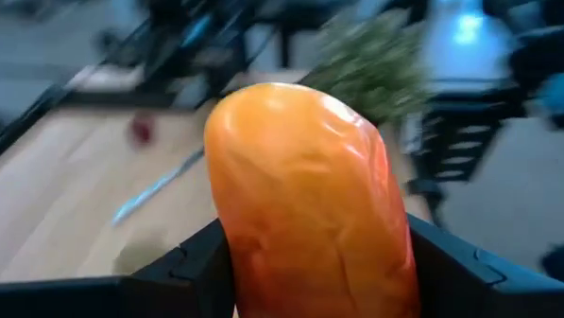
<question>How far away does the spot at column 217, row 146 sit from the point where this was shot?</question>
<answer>~3.1 inches.</answer>
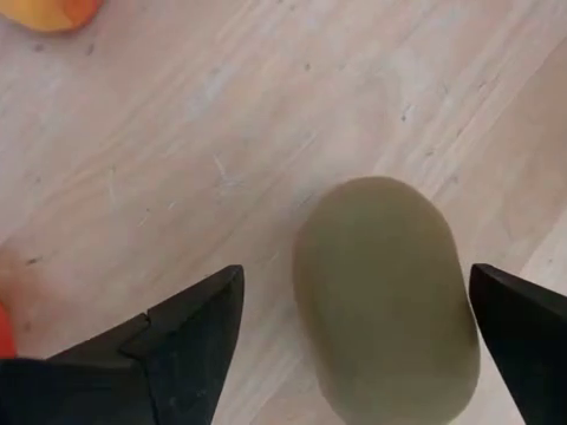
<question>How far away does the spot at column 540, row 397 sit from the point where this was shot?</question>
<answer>~2.9 inches.</answer>
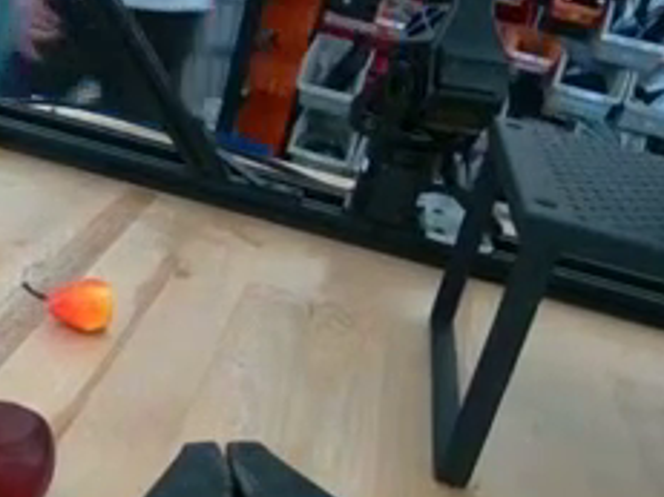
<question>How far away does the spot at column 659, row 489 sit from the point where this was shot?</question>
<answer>~21.3 inches.</answer>
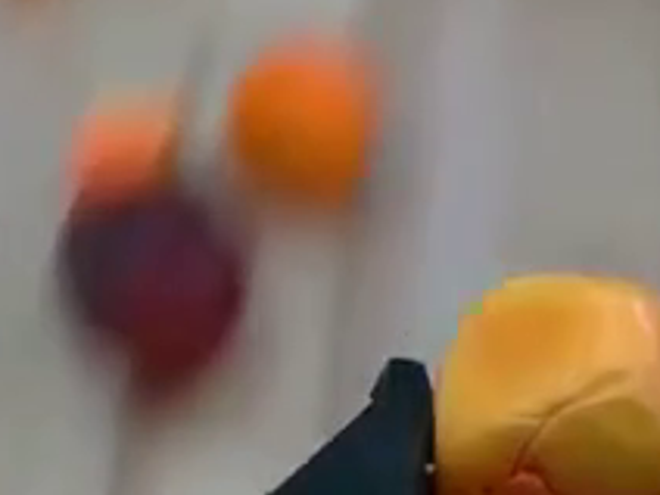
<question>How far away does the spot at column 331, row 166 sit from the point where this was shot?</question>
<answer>~10.2 inches.</answer>
